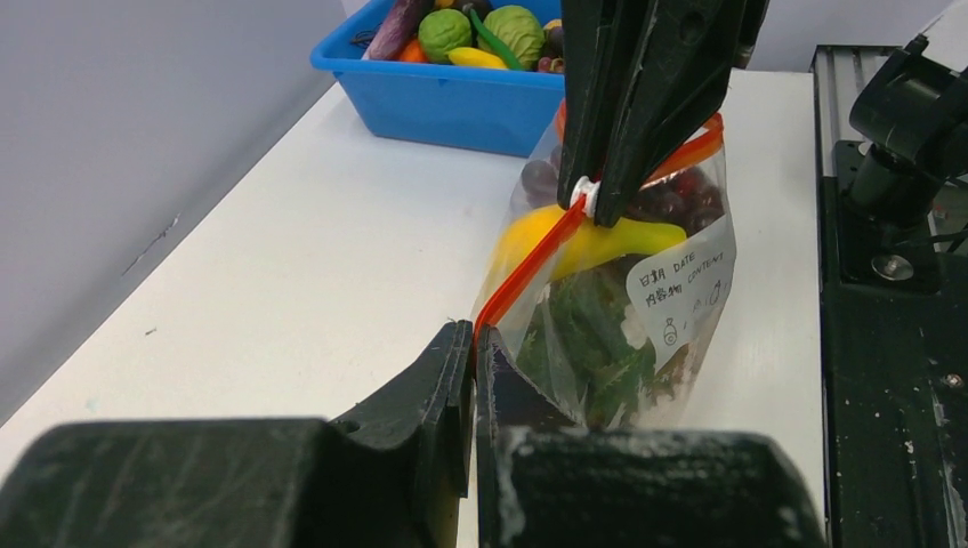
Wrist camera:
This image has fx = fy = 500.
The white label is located 12.5 cm from the end effector's fingertips.
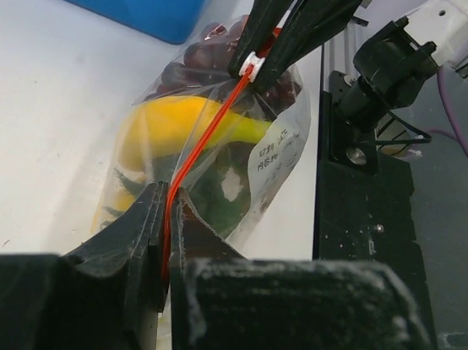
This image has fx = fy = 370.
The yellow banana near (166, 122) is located 7.6 cm from the end effector's fingertips.
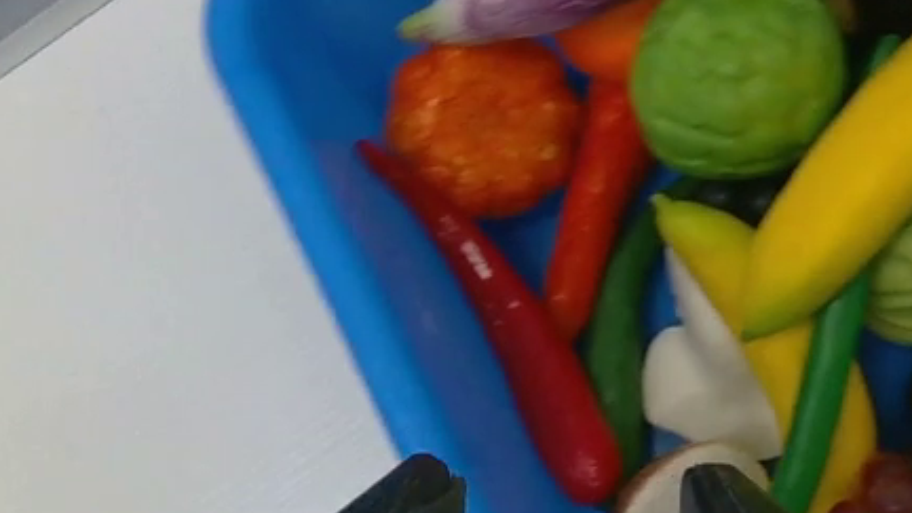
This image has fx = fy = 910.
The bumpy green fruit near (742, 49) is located 18.4 cm from the end effector's fingertips.
